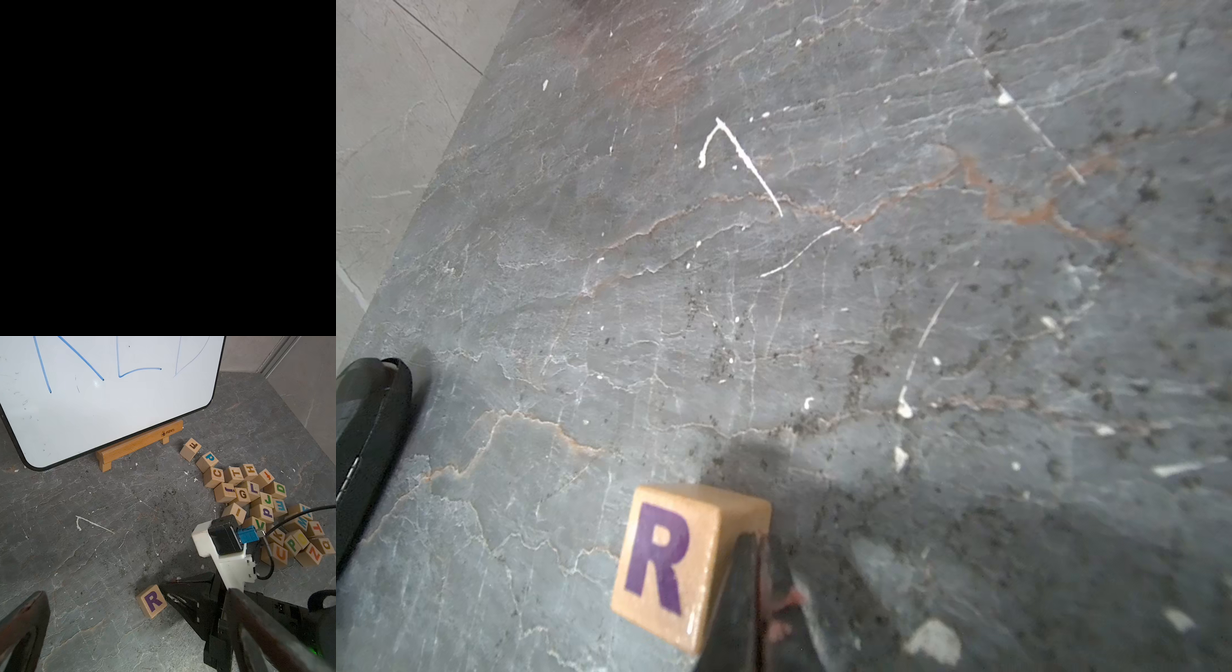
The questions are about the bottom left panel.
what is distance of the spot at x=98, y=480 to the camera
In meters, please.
0.331 meters
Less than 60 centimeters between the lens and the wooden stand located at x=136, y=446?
Yes
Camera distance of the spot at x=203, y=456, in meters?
0.420 meters
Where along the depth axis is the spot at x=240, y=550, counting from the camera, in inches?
8.5 inches
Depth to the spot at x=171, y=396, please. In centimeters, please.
36.0 centimeters
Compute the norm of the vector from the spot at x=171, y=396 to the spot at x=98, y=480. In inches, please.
8.1 inches
